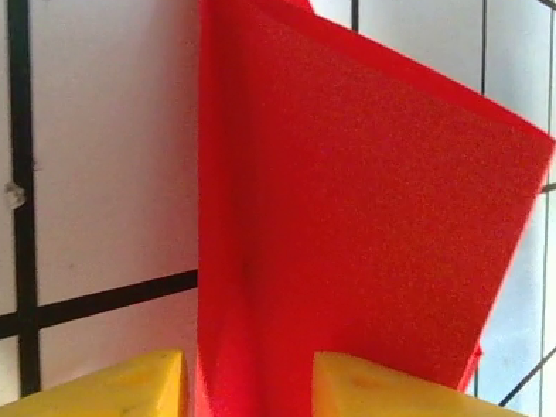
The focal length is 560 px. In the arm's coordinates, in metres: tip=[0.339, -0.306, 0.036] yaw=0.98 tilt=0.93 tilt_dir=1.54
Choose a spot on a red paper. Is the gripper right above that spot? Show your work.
Red paper: at (355, 214)
Going straight down, the gripper lands at: (149, 343)
Error right in the image ≈ 0.007 m
Error up in the image ≈ 0.027 m
Image right, in the arm's axes = (cos(yaw), sin(yaw)) = (cos(0.98), sin(0.98)) = (0.557, 0.830)
Image up, in the arm's axes = (-sin(yaw), cos(yaw)) = (-0.830, 0.557)
Move = error right × image right + error up × image up = 0.007 × (0.557, 0.830) + 0.027 × (-0.830, 0.557) = (-0.019, 0.021) m
Goal = tip + move = (0.339, -0.306) + (-0.019, 0.021) = (0.320, -0.285) m
Length of the move = √((-0.019)² + 0.021²) = 0.028 m
Lined up (within 0.02 m)? 0.028 ≥ 0.02, so no
